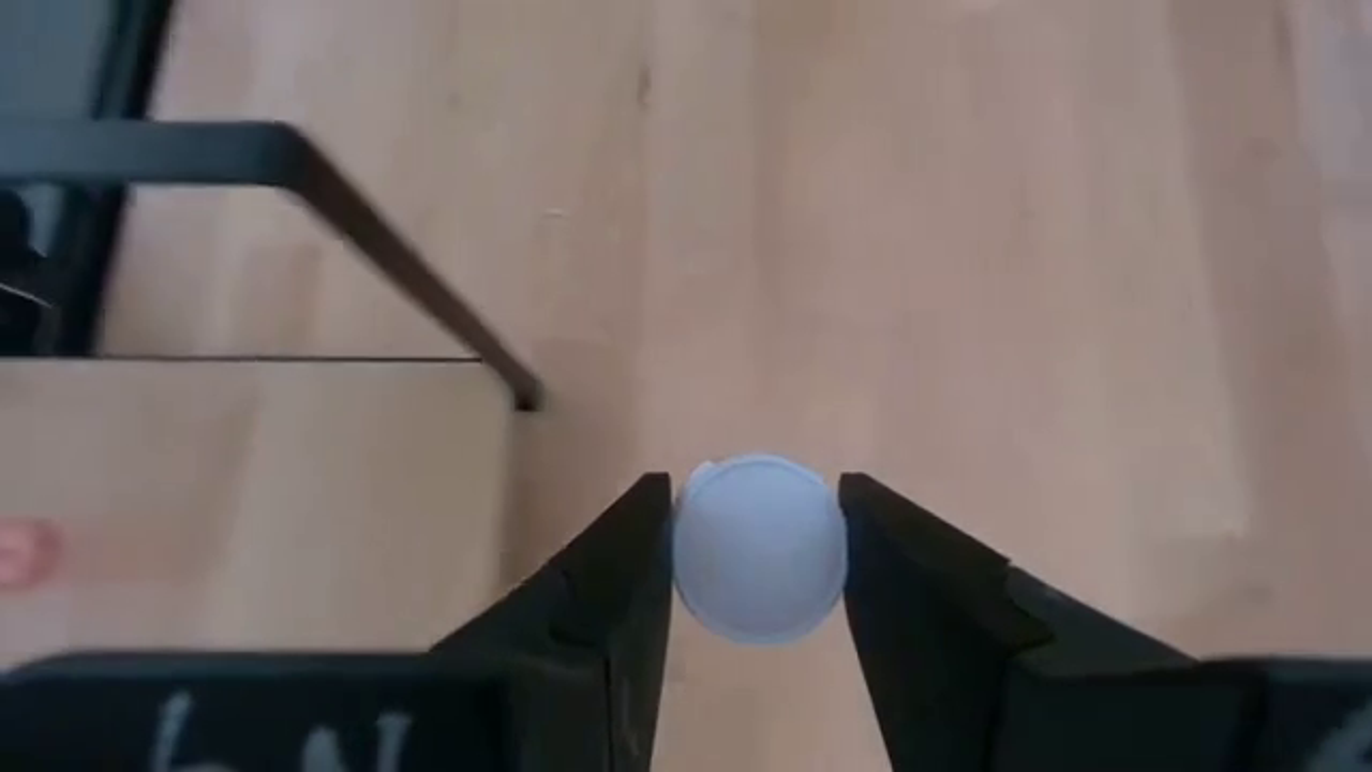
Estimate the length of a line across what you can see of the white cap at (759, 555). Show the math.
Real size ≈ 2.7 cm
Edges: (759, 455), (759, 642)
Apparent size = 642 - 455 = 187 px
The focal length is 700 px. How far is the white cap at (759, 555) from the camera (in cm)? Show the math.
Distance = focal length * real size / apparent size = 700 * 2.7 / 187 = 10.1 cm
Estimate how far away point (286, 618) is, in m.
0.22
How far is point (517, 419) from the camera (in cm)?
28.1
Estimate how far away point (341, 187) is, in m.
0.12
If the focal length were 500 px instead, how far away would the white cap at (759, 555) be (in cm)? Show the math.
Distance = focal length * real size / apparent size = 500 * 2.7 / 187 = 7.2 cm
